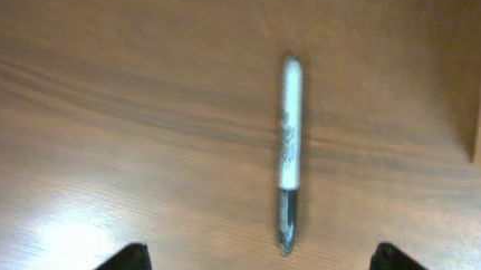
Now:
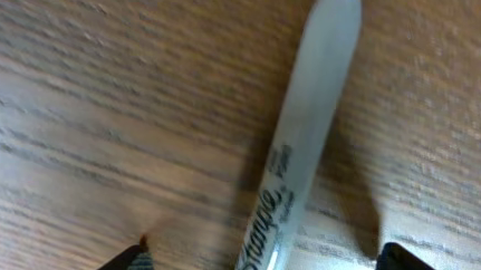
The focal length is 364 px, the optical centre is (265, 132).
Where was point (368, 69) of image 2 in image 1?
[311, 85]
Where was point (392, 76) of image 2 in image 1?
[320, 86]
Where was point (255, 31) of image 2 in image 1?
[271, 82]
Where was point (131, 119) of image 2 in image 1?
[238, 118]
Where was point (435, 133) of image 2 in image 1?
[343, 102]
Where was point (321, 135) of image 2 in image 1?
[298, 109]
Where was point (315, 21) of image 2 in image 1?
[288, 74]
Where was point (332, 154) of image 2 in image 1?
[307, 117]
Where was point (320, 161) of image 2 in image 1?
[304, 121]
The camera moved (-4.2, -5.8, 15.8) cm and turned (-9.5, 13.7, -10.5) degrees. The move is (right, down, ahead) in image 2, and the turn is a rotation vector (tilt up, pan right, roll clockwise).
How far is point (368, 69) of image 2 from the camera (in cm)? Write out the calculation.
Match in image 1: (311, 85)
Lens distortion: small
Corrected for the turn = (311, 85) rotated by (9.5, -13.7, 10.5) degrees = (238, 24)
Disparity in x = 238 - 368 = -130 px
Pixels from centre = 238 - 265 = -27 px
Depth = (focal length * move right - pixels from centre * move ahead) / disparity = (364 * (-4.2) - (-27) * 15.8) / (-130) = (-1528.8 - (-426.6)) / (-130) = -1102.2 / (-130) = 8.5 cm
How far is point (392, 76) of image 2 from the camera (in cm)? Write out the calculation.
Match in image 1: (320, 86)
Lens distortion: small
Corrected for the turn = (320, 86) rotated by (9.5, -13.7, 10.5) degrees = (246, 27)
Disparity in x = 246 - 392 = -146 px
Pixels from centre = 246 - 265 = -19 px
Depth = (focal length * move right - pixels from centre * move ahead) / disparity = (364 * (-4.2) - (-19) * 15.8) / (-146) = (-1528.8 - (-300.2)) / (-146) = -1228.6 / (-146) = 8.4 cm
